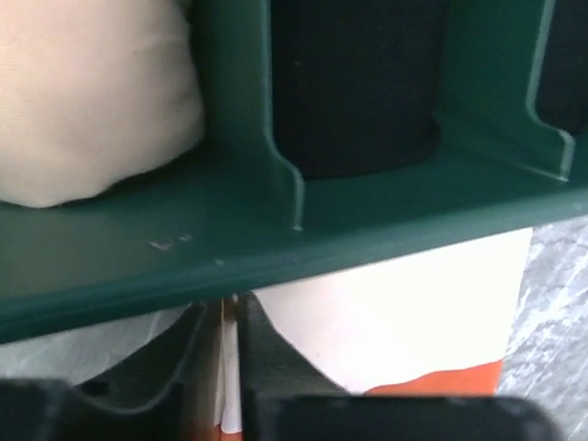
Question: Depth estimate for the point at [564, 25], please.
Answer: 120 mm.

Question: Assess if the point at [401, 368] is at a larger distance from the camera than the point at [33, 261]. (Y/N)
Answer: Y.

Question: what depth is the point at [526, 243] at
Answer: 233 mm.

